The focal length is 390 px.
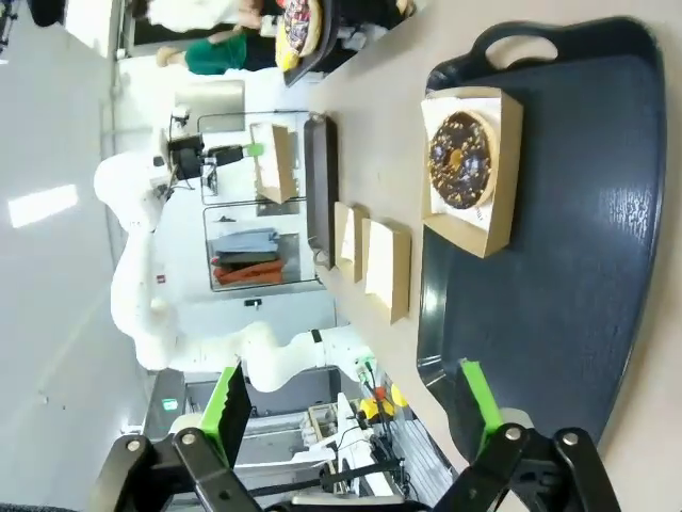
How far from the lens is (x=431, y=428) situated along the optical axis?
520 mm

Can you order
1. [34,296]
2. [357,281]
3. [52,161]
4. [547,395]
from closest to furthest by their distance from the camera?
[547,395] → [357,281] → [34,296] → [52,161]

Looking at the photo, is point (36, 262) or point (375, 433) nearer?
point (375, 433)

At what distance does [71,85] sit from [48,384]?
2462 mm

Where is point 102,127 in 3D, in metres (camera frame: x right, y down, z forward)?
(-2.580, -1.456, 3.359)

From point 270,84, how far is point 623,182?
4.400m

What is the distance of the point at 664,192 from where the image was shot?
17.6 centimetres

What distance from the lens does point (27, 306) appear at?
1.908m

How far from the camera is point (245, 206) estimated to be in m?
4.282

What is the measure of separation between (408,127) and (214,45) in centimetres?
252.2

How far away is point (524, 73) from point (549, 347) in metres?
0.231

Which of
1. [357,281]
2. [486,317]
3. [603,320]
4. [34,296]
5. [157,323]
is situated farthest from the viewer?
[34,296]

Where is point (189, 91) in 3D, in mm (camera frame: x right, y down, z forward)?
(-1758, -1944, 3794)

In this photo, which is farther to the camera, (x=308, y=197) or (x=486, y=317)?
(x=308, y=197)

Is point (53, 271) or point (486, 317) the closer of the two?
point (486, 317)

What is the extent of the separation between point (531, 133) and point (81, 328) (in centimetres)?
352.8

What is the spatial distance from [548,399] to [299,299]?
4404mm

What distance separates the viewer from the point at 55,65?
7.030ft

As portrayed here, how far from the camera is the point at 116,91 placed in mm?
3560

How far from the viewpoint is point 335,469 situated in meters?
1.124

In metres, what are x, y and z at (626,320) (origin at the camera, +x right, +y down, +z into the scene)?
(0.187, 0.037, 0.209)

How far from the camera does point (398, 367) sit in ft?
2.060

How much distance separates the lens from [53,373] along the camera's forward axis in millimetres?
2149
